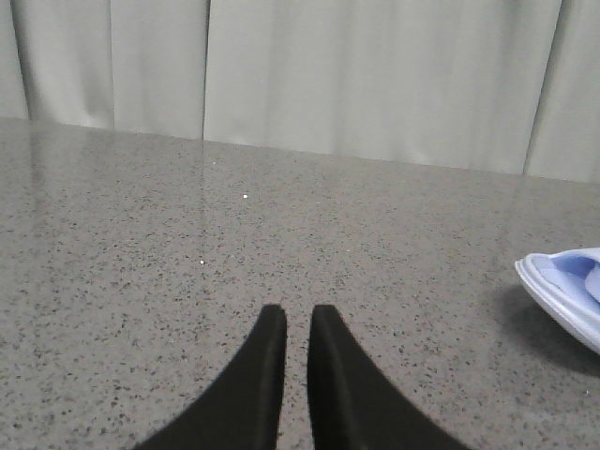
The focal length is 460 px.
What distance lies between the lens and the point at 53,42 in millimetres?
606

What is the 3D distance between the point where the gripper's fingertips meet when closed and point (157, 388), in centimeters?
13.4

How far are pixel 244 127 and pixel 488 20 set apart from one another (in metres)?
0.334

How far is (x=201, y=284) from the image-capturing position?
30.5cm

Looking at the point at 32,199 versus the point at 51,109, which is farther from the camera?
the point at 51,109

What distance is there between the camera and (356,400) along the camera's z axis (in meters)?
0.074

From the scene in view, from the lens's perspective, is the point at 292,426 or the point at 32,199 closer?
the point at 292,426

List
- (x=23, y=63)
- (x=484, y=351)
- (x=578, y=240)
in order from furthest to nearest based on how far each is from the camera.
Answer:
(x=23, y=63) > (x=578, y=240) > (x=484, y=351)

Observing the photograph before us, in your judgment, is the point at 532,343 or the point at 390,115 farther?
the point at 390,115

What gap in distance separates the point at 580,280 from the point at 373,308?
0.128 m

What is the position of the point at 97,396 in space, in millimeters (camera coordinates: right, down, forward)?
(-93, 86, 212)

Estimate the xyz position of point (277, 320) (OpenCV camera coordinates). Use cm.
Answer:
(-0.5, 2.5, 10.1)

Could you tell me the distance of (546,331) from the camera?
29.4 centimetres

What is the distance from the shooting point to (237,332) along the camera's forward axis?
0.862 feet

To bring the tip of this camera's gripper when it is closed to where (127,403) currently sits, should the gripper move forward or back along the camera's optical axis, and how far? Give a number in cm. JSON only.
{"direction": "forward", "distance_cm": 9.3}

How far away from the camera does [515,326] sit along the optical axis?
29.6 cm

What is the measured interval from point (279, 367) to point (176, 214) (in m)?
0.337

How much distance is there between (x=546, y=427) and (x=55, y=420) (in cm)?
22.2

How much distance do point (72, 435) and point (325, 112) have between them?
49.8 centimetres

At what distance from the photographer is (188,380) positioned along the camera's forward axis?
226 mm

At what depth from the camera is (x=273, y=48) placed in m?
0.584

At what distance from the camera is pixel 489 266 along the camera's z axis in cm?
37.1

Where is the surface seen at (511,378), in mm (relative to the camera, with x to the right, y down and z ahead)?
(113, 92, 250)

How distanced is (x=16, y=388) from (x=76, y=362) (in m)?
0.027

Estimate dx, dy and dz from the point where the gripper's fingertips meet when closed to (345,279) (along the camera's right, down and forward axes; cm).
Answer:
(3.2, 1.9, 21.2)

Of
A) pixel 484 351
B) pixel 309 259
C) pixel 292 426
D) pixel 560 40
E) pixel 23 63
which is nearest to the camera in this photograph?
pixel 292 426

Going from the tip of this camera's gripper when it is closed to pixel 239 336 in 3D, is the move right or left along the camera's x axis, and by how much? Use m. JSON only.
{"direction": "left", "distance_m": 0.034}
